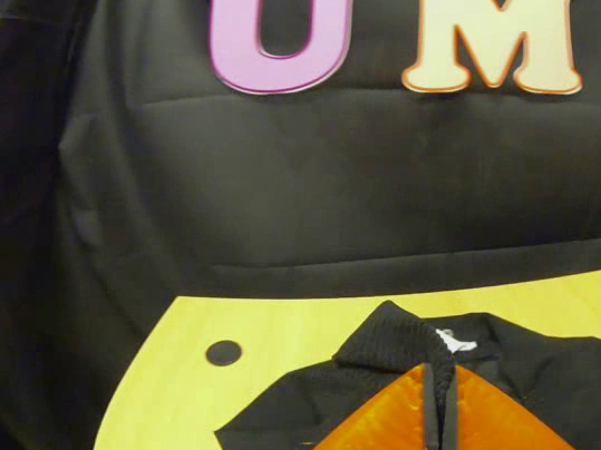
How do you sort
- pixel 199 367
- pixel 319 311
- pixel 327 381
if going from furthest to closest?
pixel 319 311, pixel 199 367, pixel 327 381

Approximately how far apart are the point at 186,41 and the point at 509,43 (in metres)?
0.60

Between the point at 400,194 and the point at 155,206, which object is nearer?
the point at 400,194

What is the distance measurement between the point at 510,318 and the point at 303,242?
0.39 m

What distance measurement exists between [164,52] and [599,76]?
850 millimetres

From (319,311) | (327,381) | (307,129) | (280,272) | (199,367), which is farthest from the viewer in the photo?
(280,272)

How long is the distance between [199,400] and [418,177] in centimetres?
51.2

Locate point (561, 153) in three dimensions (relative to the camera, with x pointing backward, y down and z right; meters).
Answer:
(-0.493, -0.149, 0.458)

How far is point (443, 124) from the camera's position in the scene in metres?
0.53

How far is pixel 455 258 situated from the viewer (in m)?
0.62

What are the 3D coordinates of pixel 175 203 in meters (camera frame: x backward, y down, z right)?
(-0.701, -0.044, -0.264)

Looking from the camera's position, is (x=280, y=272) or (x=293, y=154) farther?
(x=280, y=272)

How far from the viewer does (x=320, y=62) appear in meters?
0.54

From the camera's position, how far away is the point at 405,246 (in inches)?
24.75

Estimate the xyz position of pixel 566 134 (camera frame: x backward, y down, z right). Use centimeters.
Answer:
(-47.7, -18.9, 46.2)

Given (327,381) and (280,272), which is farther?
(280,272)

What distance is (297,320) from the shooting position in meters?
0.49

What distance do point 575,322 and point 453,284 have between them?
307mm

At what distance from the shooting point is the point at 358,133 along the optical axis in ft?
1.86

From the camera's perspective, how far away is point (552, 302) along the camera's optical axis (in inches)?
15.47

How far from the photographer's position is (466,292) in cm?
48.0

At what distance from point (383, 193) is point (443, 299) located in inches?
9.18

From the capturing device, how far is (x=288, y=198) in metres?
0.64
